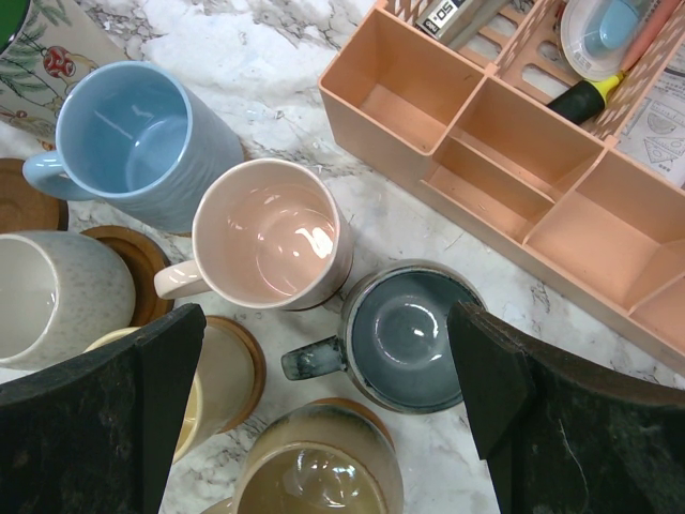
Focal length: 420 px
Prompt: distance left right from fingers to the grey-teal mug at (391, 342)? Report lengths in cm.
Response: Right 4 cm.

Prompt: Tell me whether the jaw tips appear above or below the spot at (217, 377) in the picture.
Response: Above.

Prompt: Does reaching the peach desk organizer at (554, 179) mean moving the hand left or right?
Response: Right.

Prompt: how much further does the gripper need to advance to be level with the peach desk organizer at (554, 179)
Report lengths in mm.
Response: 151 mm.

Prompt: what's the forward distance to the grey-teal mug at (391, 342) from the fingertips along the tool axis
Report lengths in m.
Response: 0.04 m.

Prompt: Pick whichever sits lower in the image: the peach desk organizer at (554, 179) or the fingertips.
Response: The fingertips.

